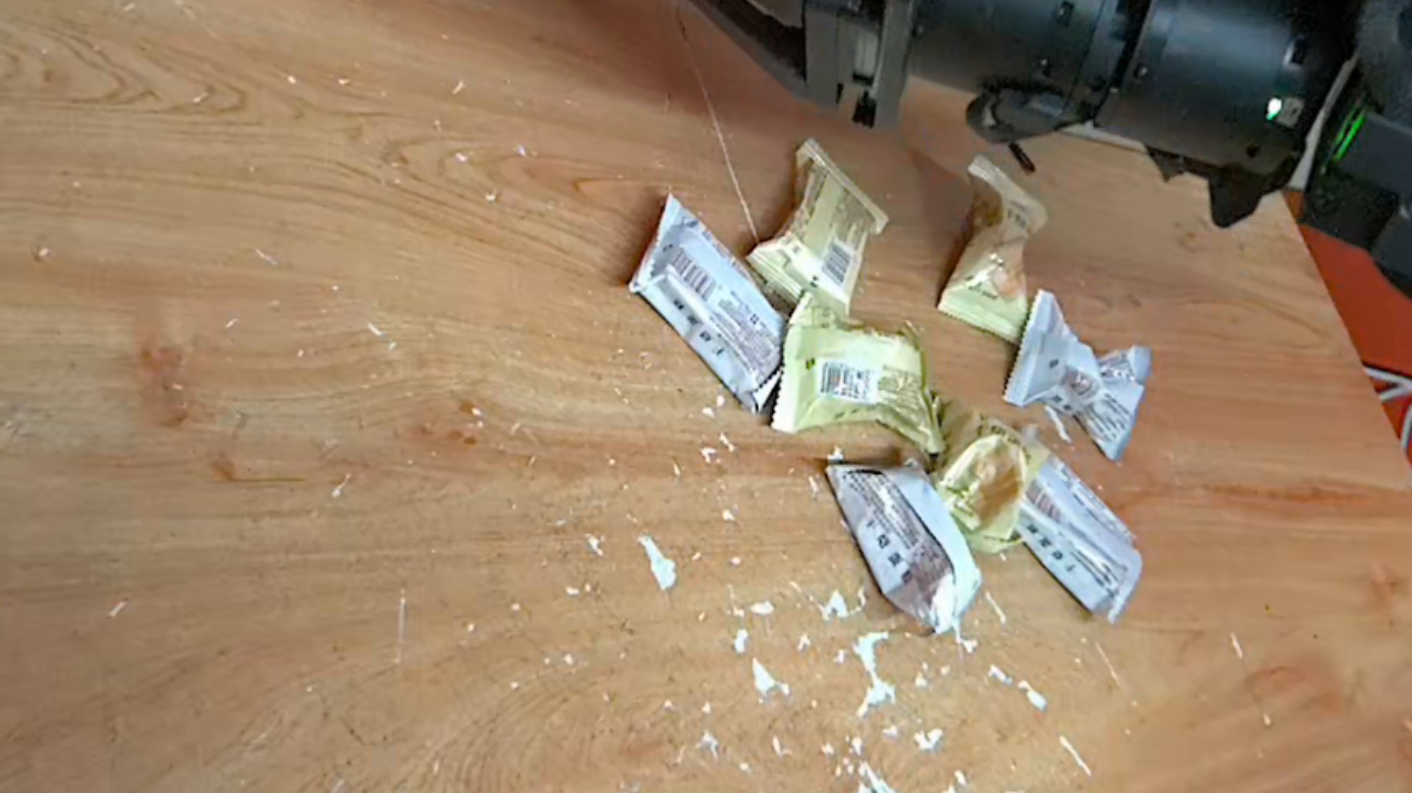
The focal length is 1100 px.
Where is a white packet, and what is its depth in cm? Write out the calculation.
Position in the image: (696, 284)
Endpoints: (652, 242), (779, 370)
Apparent size = √((779 - 652)² + (370 - 242)²) = 180 px
Actual size ≈ 6.8 cm
Distance = focal length · actual size / apparent size = 1100 · 6.8 / 180 = 41.6 cm
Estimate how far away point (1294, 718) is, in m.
0.542
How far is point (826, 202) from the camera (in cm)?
49.2
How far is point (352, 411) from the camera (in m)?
0.339
